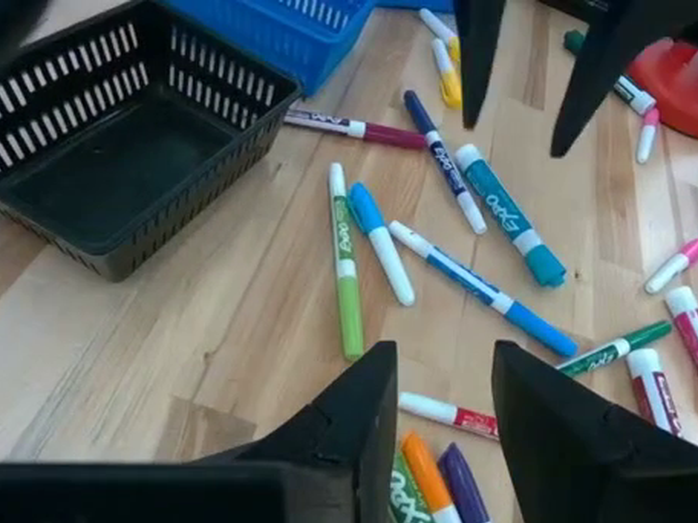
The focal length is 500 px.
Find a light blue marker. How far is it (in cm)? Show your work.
Location: (519, 315)
Edges: (390, 223), (573, 354)
Size in the image = sqrt((573 - 390)^2 + (354 - 223)^2) = 225 px
Real size: about 13.7 cm
Depth = focal length * real size / size in the image = 500 * 13.7 / 225 = 30.4 cm
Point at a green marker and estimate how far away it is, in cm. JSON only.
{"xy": [646, 335], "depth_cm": 32.2}
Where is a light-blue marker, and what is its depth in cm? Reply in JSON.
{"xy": [547, 269], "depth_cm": 32.1}
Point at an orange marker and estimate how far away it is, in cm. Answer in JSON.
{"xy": [418, 456], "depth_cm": 23.4}
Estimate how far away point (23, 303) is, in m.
0.228
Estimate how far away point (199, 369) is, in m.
0.236
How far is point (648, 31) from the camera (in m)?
0.196
